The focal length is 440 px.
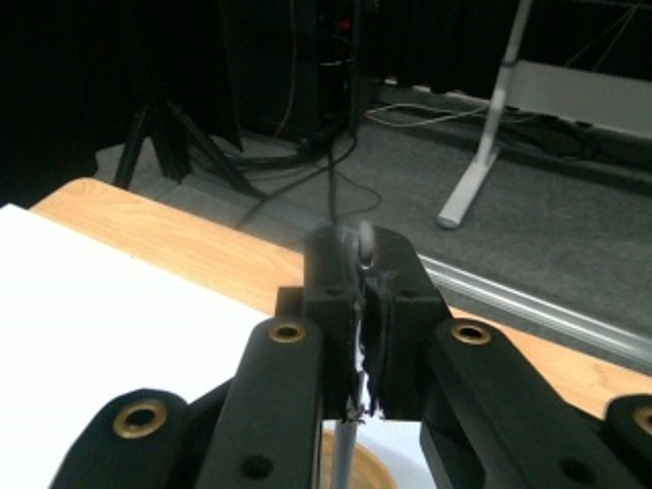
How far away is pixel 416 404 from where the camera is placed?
0.270 feet

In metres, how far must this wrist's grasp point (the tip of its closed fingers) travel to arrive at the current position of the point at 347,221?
1.338

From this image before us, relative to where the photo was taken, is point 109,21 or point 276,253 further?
point 109,21

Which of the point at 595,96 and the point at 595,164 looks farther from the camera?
the point at 595,164

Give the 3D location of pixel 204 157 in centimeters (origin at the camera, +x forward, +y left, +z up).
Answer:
(159.1, 44.1, 31.5)

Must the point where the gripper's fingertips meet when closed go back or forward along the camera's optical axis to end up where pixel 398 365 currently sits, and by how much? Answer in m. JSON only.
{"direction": "back", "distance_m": 0.032}

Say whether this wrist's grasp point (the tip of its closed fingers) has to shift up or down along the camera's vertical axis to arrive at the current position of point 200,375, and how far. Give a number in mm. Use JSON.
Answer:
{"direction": "down", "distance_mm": 99}

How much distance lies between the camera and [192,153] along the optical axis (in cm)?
159.9

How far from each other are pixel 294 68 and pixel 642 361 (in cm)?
128.0

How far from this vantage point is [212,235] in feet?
1.646

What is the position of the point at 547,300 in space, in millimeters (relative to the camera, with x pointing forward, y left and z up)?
(1221, -599, -152)

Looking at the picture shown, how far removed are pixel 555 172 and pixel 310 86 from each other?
3.072ft

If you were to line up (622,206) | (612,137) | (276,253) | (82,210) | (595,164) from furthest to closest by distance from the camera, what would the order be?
(612,137) > (595,164) > (622,206) > (82,210) > (276,253)

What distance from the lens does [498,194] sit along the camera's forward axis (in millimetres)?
1541

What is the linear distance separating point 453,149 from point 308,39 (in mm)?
708

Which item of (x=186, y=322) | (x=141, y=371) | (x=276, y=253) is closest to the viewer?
(x=141, y=371)

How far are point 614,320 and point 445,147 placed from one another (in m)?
0.866

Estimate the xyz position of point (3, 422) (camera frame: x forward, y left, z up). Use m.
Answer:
(0.322, 0.243, -0.134)

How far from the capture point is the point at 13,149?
3.569ft

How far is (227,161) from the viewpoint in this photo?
4.873 feet

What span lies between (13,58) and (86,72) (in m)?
0.272

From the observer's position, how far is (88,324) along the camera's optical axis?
38.6 centimetres

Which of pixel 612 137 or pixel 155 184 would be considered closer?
pixel 155 184

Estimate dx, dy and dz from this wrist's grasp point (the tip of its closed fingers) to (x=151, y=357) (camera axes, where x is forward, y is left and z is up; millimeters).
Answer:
(251, 150, -88)

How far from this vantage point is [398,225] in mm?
1436

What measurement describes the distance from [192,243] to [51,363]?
0.185 metres

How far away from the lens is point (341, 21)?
5.016ft
